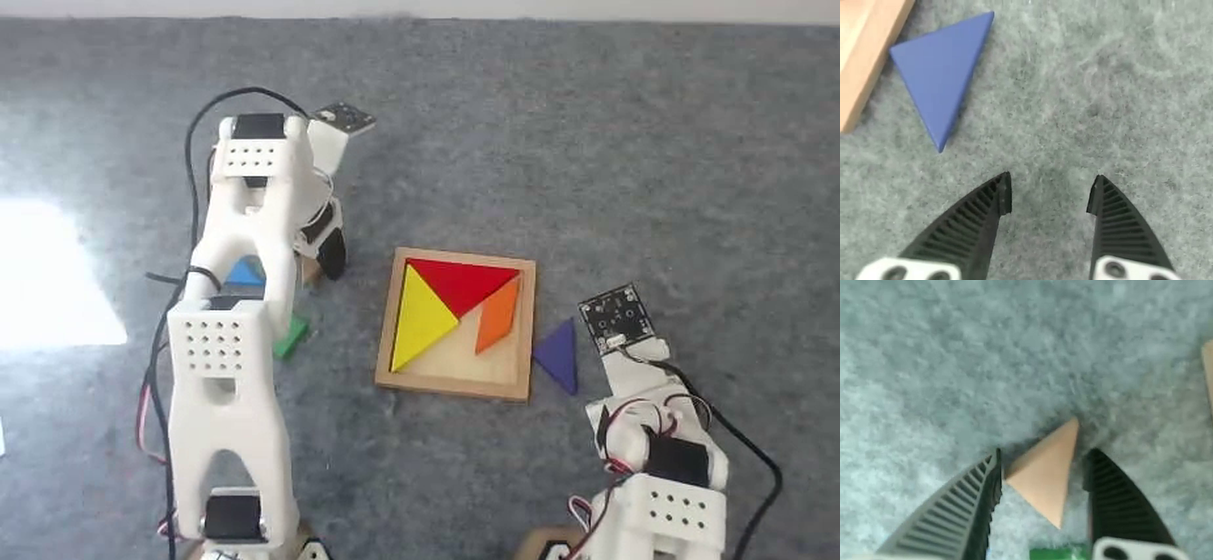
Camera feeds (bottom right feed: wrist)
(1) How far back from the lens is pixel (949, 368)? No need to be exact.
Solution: around 10 centimeters
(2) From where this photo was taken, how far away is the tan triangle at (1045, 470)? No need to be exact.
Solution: around 11 centimeters
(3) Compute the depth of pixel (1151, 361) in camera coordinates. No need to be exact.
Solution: around 10 centimeters
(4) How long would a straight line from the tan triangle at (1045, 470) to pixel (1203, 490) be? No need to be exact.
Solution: around 7 centimeters
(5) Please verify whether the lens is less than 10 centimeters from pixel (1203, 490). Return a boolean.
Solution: false
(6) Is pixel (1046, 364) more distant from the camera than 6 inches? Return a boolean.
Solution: false
